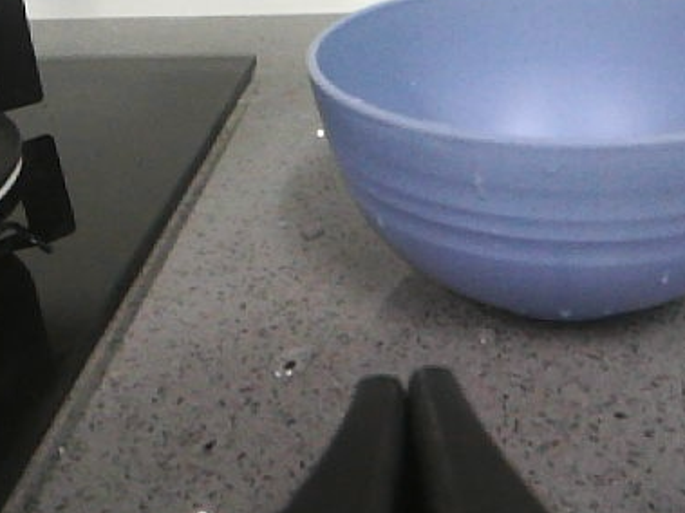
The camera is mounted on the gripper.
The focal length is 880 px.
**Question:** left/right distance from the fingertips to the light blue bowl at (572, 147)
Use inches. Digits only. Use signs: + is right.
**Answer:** 1.3

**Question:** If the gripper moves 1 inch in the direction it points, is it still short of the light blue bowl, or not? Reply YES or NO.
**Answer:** YES

